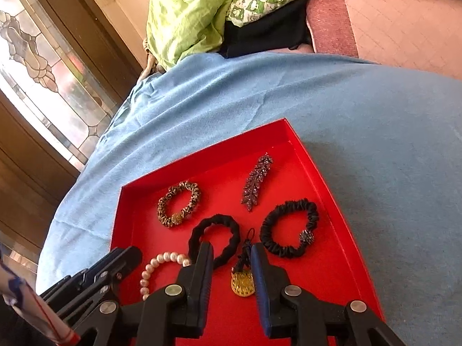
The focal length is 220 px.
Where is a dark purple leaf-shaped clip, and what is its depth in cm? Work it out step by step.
Location: (256, 182)
Edge pixels: (245, 207), (266, 152)
Apparent size = √((266 - 245)² + (207 - 152)²) = 59 px
Physical size ≈ 6.6 cm
Distance = focal length · physical size / apparent size = 220 · 6.6 / 59 = 24.6 cm
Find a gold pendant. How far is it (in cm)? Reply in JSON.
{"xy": [242, 284], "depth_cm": 17.3}
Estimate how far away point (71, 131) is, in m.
0.716
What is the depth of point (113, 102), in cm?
85.5
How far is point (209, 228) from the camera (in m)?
0.225
